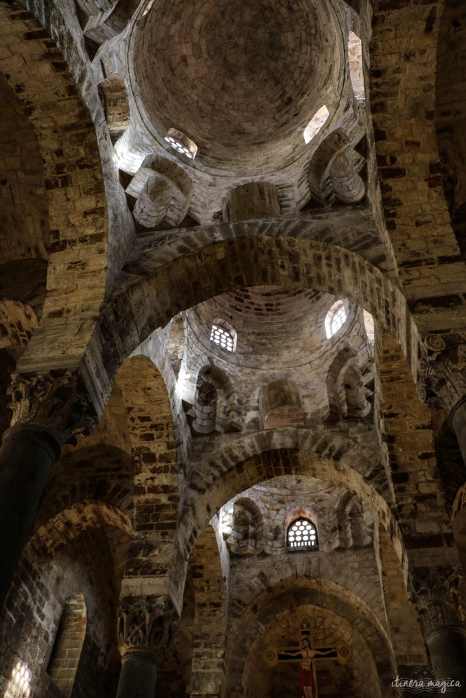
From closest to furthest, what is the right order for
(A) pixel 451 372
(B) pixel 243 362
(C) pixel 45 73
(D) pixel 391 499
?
(A) pixel 451 372 < (C) pixel 45 73 < (D) pixel 391 499 < (B) pixel 243 362

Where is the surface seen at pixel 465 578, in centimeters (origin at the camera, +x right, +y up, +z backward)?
(458, -452, -1175)

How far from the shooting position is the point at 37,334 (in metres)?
6.59

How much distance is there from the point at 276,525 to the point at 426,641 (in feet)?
19.0

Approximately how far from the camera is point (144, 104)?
10758 millimetres

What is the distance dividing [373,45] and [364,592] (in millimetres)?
9398

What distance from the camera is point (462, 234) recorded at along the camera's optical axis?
7355 millimetres

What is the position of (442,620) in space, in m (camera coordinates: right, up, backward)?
(2.50, -3.24, -7.11)

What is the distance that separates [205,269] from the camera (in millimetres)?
8203

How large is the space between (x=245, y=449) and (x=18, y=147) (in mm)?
5826

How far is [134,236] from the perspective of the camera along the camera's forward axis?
27.7 ft

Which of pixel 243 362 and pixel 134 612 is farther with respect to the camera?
pixel 243 362

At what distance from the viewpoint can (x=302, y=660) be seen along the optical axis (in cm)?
1014

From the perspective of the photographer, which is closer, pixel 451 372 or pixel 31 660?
pixel 451 372

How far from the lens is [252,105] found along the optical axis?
13320mm

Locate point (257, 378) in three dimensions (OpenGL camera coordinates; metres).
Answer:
(0.49, -0.59, -11.85)

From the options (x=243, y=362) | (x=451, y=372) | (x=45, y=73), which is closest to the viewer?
(x=451, y=372)

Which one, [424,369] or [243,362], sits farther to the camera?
[243,362]

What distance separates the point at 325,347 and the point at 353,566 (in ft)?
14.3

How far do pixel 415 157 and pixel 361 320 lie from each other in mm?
4280

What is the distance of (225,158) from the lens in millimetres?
11570

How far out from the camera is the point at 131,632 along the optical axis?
7.79 meters

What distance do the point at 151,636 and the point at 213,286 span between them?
15.5ft
